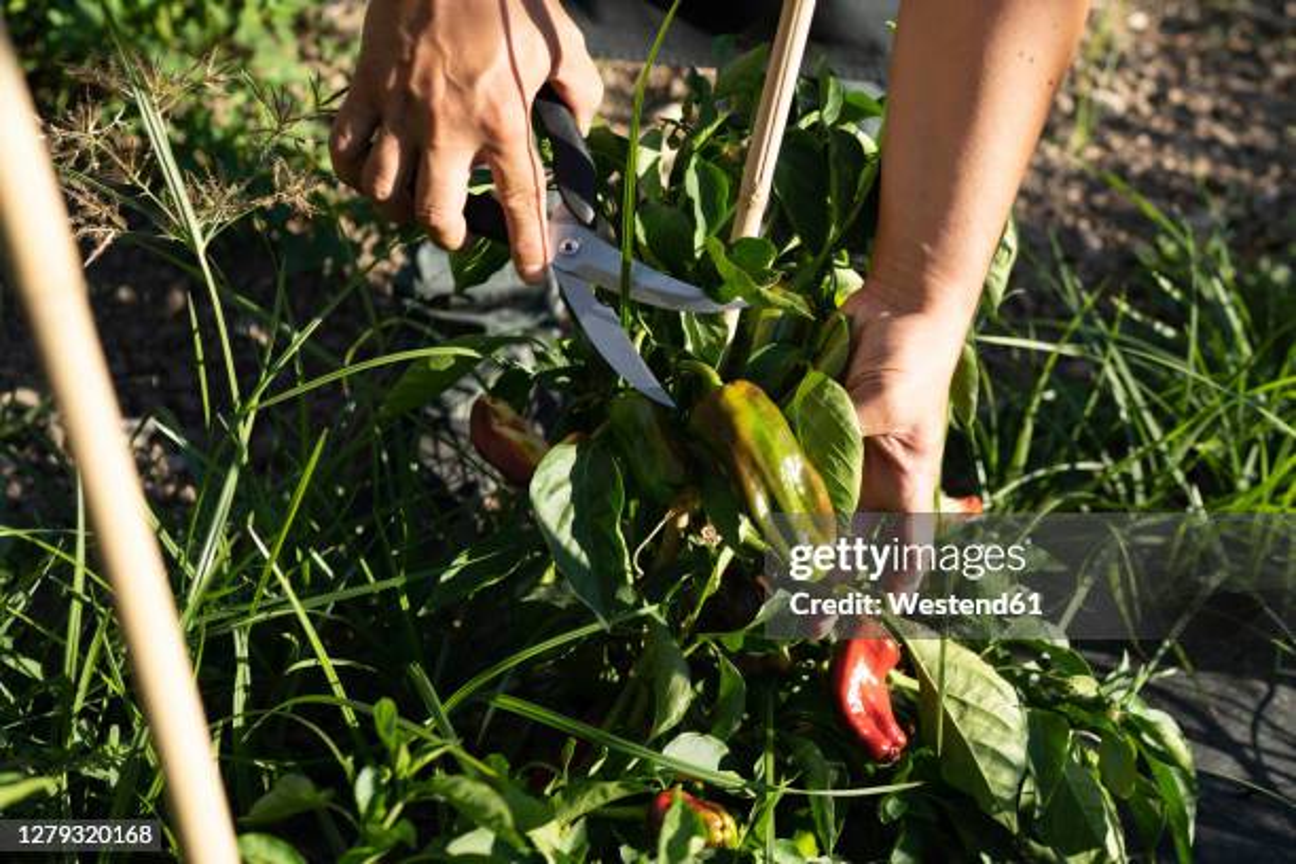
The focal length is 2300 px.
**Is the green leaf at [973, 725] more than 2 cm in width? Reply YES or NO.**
YES

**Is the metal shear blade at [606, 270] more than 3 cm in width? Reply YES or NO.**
NO

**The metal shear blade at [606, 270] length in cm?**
9.3 cm

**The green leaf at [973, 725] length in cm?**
9.6 cm

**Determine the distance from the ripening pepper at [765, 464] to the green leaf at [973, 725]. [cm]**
18.0 cm

